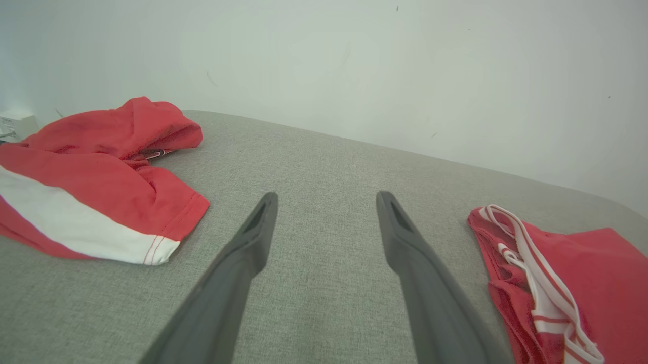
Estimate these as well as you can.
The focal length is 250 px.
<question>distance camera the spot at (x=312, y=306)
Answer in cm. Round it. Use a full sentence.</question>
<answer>In this image, the depth of the spot at (x=312, y=306) is roughly 19cm.</answer>
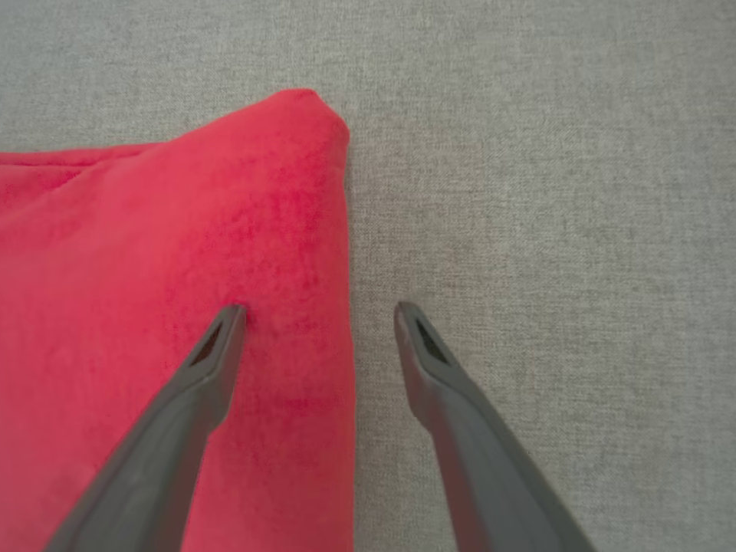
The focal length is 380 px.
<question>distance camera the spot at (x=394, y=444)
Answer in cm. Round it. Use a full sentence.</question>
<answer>In this image, the depth of the spot at (x=394, y=444) is roughly 13cm.</answer>
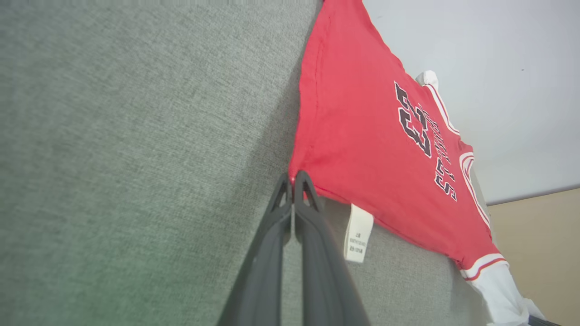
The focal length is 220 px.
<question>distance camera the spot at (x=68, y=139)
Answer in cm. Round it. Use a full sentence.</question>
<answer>In this image, the depth of the spot at (x=68, y=139) is roughly 8cm.</answer>
